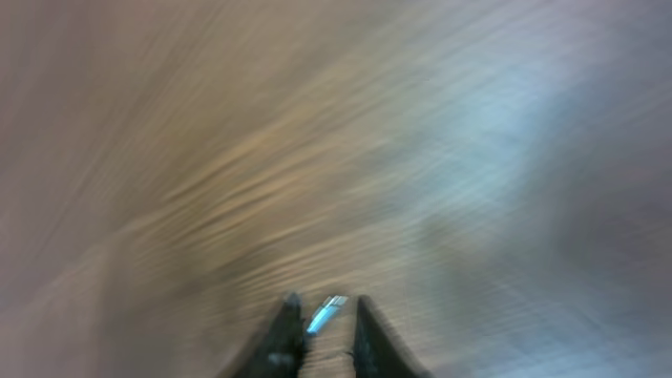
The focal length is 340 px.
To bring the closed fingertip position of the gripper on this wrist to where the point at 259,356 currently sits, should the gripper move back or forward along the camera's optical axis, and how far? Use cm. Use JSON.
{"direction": "back", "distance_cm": 3.3}

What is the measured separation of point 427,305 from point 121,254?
0.285m

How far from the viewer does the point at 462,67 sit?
0.529ft

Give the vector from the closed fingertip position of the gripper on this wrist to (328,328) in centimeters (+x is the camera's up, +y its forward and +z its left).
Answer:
(-5.1, 11.3, 0.3)

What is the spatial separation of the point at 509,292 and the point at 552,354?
3.1 cm

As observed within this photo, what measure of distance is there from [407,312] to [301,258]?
7.1 centimetres

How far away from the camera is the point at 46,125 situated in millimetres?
381

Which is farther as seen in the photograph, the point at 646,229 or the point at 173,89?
the point at 173,89

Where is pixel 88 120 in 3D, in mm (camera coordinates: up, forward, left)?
(66, 334, 242)

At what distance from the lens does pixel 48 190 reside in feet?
1.266

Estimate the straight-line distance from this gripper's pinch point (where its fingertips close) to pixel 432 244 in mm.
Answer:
93

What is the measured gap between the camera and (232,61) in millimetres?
234

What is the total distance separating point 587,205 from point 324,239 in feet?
0.427

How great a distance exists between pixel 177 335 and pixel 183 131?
168 mm

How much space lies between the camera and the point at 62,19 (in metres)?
0.351

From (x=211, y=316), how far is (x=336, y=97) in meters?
0.189

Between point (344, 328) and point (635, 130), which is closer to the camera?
point (635, 130)

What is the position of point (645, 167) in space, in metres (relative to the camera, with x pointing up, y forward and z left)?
(0.008, 0.131, -0.121)

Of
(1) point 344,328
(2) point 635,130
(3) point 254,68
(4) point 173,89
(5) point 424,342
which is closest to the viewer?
(2) point 635,130

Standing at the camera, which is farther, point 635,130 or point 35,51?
point 35,51

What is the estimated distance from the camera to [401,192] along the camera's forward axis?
0.589 ft

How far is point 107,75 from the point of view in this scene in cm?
31.3

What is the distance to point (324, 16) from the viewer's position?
0.196 meters

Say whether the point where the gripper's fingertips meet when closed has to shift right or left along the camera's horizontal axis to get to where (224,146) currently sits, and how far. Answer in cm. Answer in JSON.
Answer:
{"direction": "left", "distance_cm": 7.7}

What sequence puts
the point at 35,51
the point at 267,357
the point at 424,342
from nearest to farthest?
the point at 267,357, the point at 424,342, the point at 35,51

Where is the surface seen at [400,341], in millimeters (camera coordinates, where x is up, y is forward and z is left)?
(-84, 185, -37)

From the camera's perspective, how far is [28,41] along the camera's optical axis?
39.2cm
